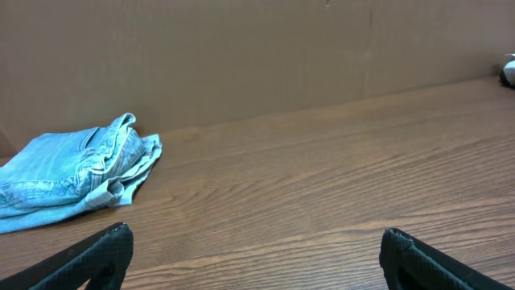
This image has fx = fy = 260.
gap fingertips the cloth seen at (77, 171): 43 cm
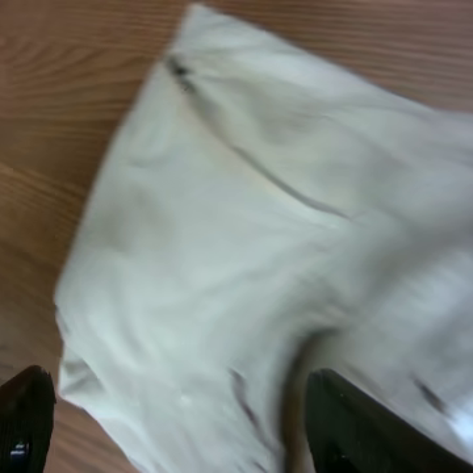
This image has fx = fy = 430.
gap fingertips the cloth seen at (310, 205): 13 cm
